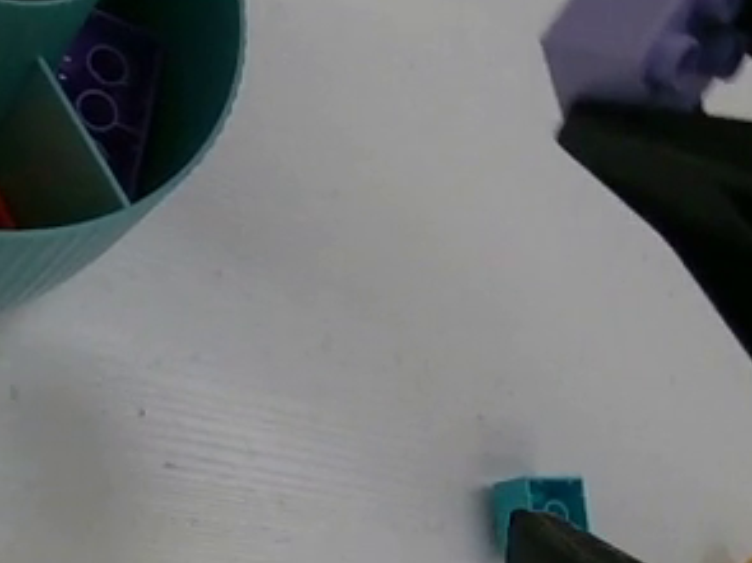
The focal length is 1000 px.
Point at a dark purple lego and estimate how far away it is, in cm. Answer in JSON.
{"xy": [646, 34], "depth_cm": 16.9}
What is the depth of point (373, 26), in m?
0.424
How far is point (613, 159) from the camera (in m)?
0.186
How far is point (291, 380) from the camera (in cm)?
36.8
